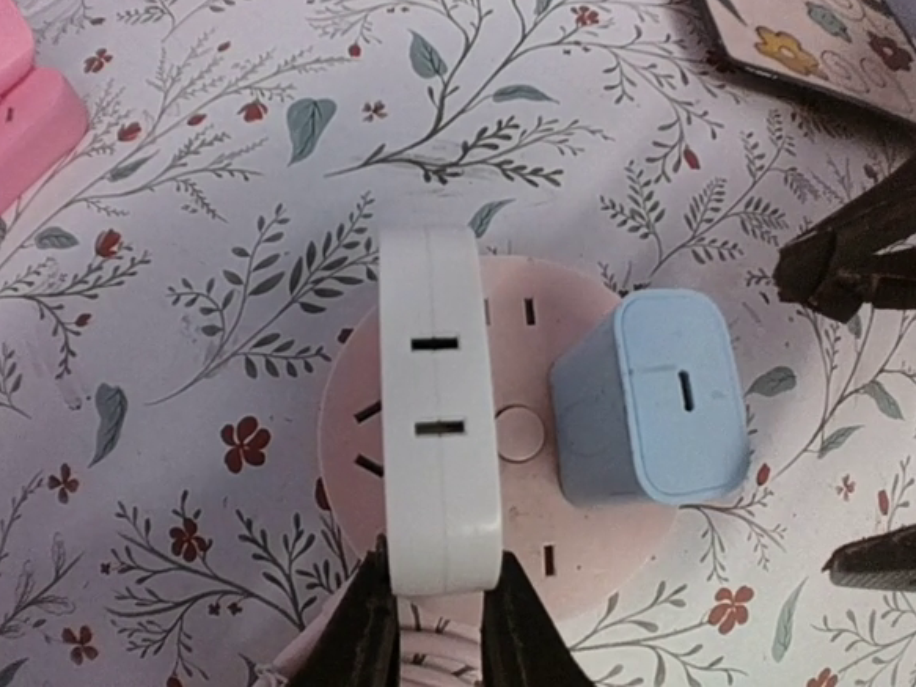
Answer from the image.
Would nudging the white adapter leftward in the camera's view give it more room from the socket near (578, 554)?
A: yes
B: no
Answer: A
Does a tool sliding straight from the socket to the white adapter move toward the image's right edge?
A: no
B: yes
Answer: A
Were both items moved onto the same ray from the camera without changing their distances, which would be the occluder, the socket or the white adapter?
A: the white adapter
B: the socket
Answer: A
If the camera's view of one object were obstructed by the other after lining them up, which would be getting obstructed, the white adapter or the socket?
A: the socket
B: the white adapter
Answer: A
